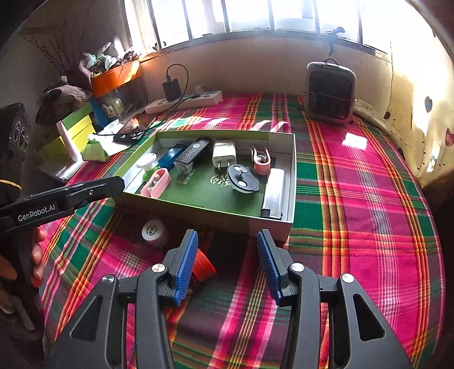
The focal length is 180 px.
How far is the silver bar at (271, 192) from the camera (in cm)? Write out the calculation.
Actual span ≈ 2.2 cm
Edges: (264, 192), (283, 194)
Apparent span = √((283 − 264)² + (194 − 192)²) = 19 px
Depth = focal length × actual span ÷ apparent span = 180 × 2.2 ÷ 19 = 20.8 cm
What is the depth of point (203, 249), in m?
0.17
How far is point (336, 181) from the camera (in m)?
0.20
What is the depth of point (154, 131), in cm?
38.8
